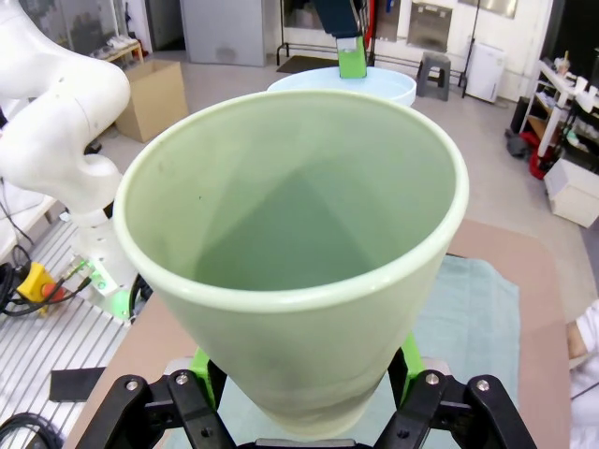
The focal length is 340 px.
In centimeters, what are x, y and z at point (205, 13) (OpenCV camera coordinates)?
(-107.6, -239.9, 306.9)

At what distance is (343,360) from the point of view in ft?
0.239

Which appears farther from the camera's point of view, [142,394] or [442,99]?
[442,99]

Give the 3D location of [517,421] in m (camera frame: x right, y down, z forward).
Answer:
(0.060, 0.053, 0.071)

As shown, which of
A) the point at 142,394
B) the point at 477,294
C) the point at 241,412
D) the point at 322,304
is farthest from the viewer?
the point at 477,294

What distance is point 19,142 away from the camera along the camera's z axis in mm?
308

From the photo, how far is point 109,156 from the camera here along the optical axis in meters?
2.238

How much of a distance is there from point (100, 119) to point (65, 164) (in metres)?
0.086

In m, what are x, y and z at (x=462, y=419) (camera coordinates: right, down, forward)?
(0.049, 0.058, 0.086)

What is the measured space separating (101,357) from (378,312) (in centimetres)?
60.4

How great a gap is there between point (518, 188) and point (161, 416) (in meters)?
2.497

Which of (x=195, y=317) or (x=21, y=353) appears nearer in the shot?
(x=195, y=317)

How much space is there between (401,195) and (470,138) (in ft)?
9.137

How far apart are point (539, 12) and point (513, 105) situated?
1.115 metres

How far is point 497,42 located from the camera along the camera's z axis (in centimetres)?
267.2

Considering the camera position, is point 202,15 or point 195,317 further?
point 202,15

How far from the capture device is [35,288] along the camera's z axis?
51.5 cm

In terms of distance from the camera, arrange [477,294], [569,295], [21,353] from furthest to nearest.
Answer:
1. [569,295]
2. [21,353]
3. [477,294]

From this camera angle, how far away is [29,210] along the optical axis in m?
0.673

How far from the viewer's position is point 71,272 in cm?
54.4

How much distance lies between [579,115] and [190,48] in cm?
397.2

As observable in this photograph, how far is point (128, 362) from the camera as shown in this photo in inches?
14.16

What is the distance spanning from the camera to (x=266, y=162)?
118 millimetres
